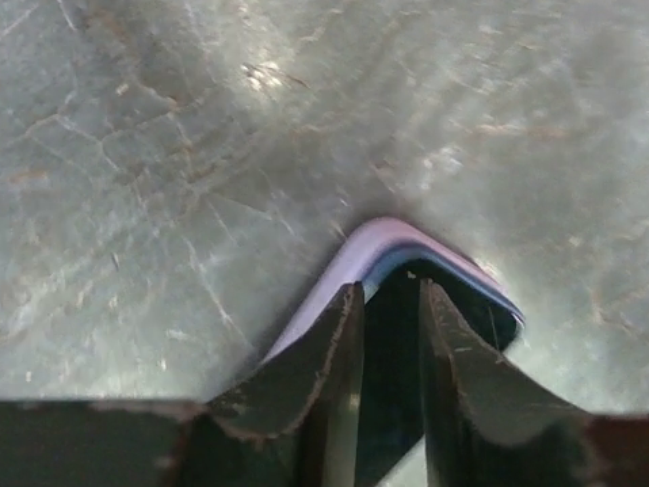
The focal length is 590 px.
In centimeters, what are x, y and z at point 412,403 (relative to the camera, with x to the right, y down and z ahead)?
(3.2, 5.7, 20.8)

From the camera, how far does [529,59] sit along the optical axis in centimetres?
17.6

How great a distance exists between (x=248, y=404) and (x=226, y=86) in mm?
94

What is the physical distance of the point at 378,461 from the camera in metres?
0.22

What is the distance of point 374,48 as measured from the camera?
156mm

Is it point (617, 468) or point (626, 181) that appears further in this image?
point (626, 181)

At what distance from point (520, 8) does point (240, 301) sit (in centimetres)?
12.2

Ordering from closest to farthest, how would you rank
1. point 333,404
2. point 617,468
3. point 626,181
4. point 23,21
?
1. point 617,468
2. point 333,404
3. point 23,21
4. point 626,181

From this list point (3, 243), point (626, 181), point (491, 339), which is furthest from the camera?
point (626, 181)

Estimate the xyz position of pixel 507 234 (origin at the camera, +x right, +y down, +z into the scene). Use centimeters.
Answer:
(6.8, -0.3, 21.2)

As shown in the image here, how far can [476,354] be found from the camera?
9.3 cm

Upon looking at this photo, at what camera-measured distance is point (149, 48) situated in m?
0.14

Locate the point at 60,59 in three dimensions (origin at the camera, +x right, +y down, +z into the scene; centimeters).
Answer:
(-5.6, -4.0, 13.2)

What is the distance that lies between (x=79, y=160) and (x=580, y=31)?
0.500ft

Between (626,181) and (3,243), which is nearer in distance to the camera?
(3,243)

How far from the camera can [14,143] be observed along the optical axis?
13.7 cm

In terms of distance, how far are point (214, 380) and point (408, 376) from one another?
6.4cm

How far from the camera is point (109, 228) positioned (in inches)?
6.11

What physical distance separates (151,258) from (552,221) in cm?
14.5

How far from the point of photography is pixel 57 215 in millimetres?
149

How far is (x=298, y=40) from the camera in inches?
5.83

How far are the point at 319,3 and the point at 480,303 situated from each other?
4.21 inches
